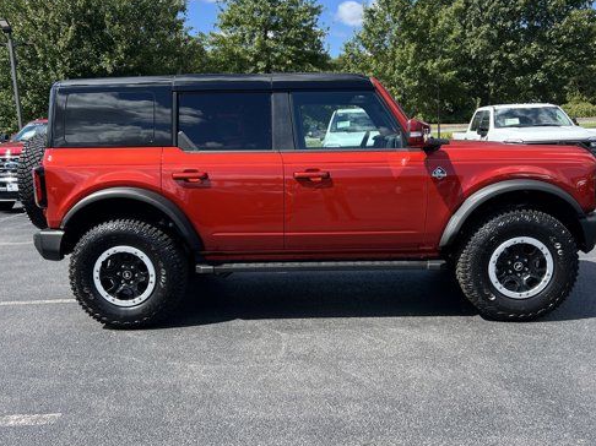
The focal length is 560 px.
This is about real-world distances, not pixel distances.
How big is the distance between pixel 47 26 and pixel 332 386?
21.4 m

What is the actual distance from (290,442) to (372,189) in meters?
2.18

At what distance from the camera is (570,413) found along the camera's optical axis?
3.04 m

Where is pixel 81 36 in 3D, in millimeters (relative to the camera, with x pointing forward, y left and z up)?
(21381, 8132, 7016)

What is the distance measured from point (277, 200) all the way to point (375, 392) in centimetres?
172

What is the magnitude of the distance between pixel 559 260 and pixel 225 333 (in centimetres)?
271

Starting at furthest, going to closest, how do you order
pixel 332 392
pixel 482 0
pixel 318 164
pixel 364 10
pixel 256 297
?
pixel 482 0 → pixel 364 10 → pixel 256 297 → pixel 318 164 → pixel 332 392

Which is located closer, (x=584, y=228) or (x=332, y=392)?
(x=332, y=392)

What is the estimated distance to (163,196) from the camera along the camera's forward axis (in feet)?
14.5

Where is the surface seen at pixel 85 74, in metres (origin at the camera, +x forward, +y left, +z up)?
(21.68, 8.12, 5.68)

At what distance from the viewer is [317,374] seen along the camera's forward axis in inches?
143

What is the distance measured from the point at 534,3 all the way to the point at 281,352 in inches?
1518

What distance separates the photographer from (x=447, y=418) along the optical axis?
3.02 m

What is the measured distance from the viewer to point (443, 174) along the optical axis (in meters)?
4.39

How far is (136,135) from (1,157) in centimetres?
853

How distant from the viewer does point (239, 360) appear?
3.90 m

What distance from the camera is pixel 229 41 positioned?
89.7ft

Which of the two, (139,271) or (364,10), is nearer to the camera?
(139,271)

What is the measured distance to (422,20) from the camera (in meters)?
23.1

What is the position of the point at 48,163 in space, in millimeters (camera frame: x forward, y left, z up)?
(4447, 1965, 466)

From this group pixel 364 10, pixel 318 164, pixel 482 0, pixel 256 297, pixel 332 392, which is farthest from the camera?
pixel 482 0

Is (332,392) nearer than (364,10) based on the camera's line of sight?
Yes

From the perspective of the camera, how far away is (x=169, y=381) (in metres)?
3.60
